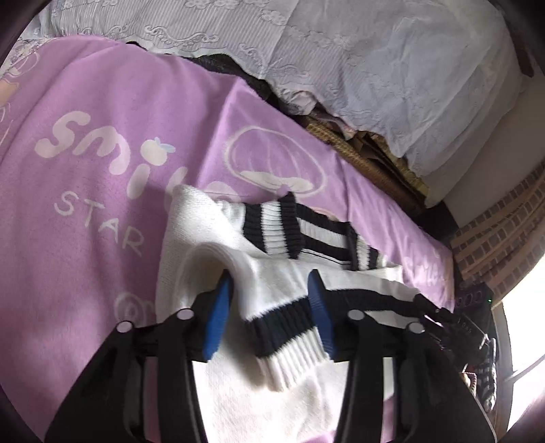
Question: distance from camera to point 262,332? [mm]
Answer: Depth: 120 millimeters.

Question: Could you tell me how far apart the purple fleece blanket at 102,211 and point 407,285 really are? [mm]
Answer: I'd say 480 millimeters.

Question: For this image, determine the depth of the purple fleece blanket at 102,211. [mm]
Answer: 115 millimeters from the camera.

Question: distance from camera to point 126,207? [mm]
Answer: 135 millimeters, roughly.

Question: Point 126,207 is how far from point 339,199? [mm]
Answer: roughly 294 millimeters

